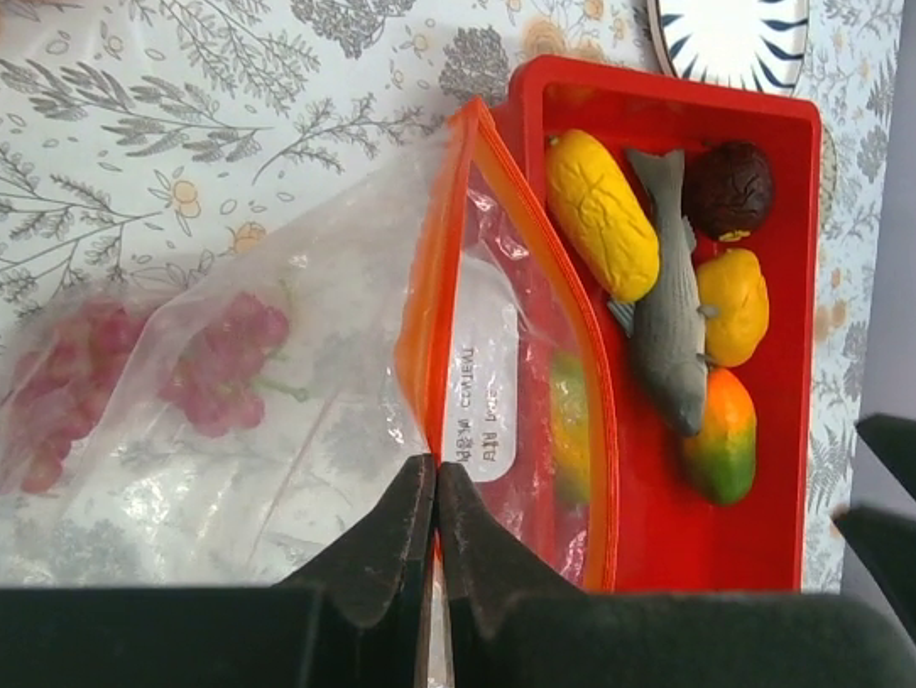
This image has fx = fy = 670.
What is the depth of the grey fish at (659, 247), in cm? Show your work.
Real size: about 17.9 cm
Opposite edges: (656, 405), (662, 157)
Apparent size = sqrt((662 - 656)^2 + (405 - 157)^2) = 248 px
Distance = focal length * real size / apparent size = 670 * 17.9 / 248 = 48.4 cm
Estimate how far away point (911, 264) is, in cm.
73.1
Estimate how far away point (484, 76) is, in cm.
40.2
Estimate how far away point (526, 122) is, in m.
0.327
